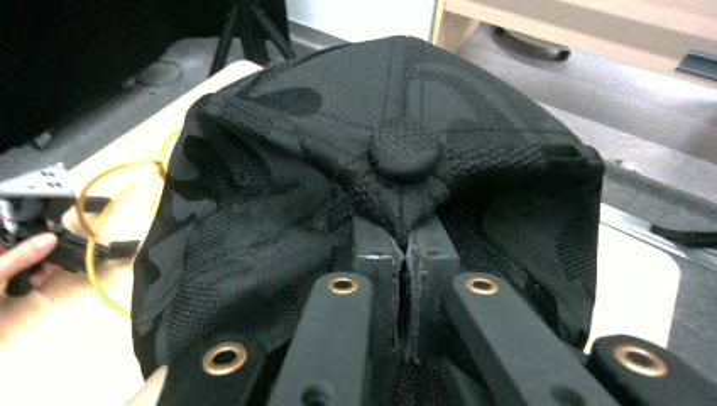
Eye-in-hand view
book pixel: Book not visible
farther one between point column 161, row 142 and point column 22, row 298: Point column 161, row 142
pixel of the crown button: column 405, row 153
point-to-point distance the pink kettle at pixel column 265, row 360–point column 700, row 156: No pink kettle visible
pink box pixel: No pink box visible
